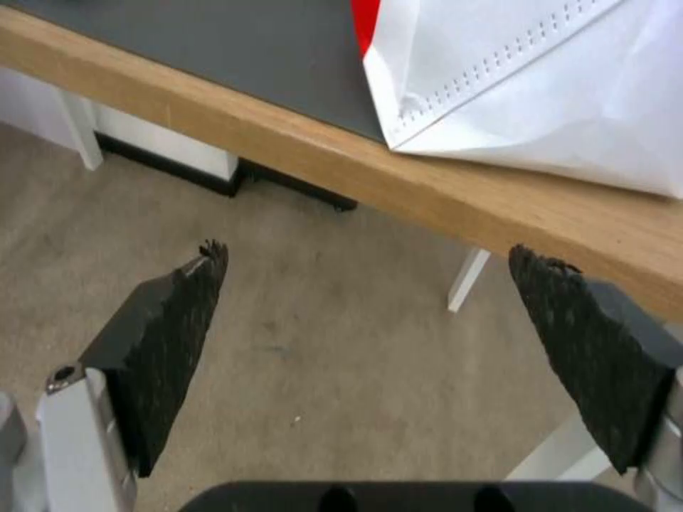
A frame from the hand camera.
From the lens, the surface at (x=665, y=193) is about 21 cm away.
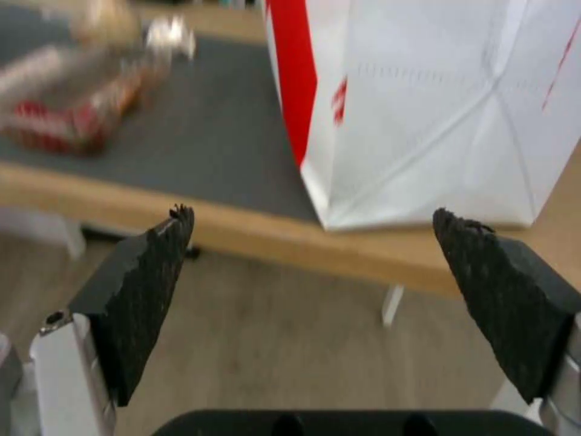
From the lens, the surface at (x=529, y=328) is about 8 cm away.
